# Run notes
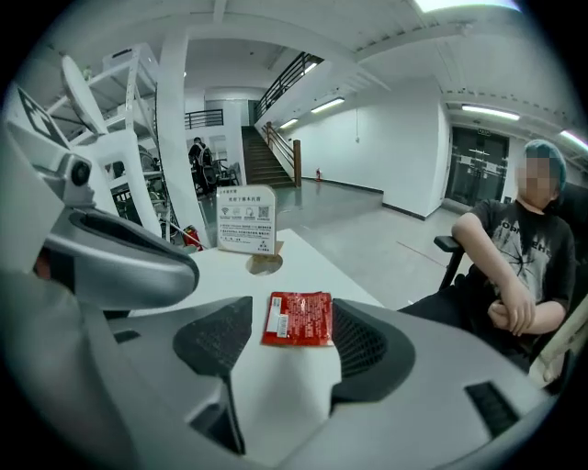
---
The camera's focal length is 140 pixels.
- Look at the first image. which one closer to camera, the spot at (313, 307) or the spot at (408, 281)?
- The spot at (313, 307).
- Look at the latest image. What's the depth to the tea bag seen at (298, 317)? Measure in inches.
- 5.0 in.
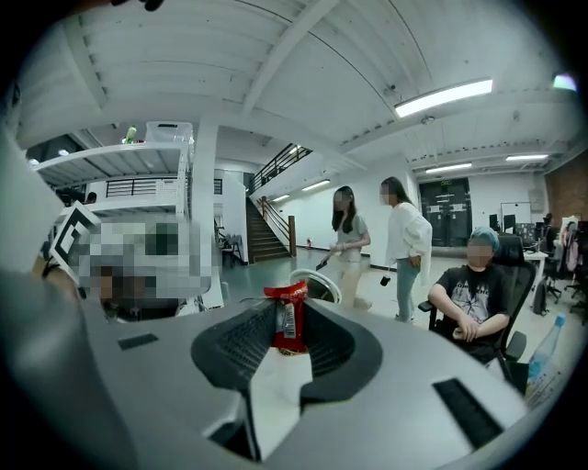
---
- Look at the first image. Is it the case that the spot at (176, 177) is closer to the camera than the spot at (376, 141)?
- Yes.
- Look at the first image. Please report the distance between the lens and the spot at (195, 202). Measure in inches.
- 48.9 in.
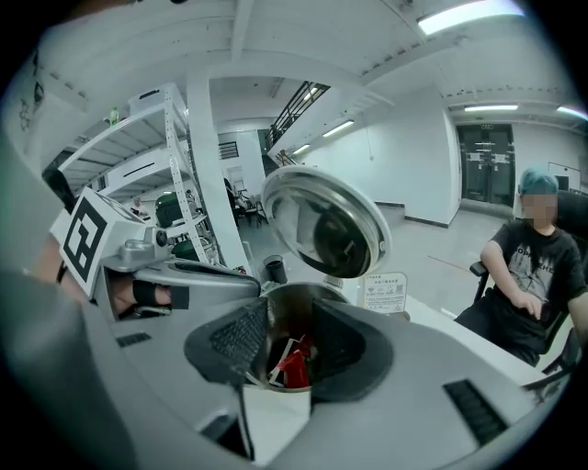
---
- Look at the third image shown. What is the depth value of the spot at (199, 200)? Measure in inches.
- 48.9 in.
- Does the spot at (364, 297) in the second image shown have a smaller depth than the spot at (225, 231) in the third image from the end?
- No.
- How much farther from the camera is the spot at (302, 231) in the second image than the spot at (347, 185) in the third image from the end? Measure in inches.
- 76.0 in.
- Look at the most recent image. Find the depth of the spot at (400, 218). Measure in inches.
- 109.6 in.
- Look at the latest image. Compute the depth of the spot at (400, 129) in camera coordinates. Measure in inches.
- 85.6 in.
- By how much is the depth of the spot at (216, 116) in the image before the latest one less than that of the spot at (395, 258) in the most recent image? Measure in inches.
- 16.5 in.
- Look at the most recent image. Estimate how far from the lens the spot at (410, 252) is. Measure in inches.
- 66.2 in.
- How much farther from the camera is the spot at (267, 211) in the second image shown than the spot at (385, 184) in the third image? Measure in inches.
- 73.6 in.
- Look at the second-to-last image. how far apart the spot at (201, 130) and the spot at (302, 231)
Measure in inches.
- 190.8 in.
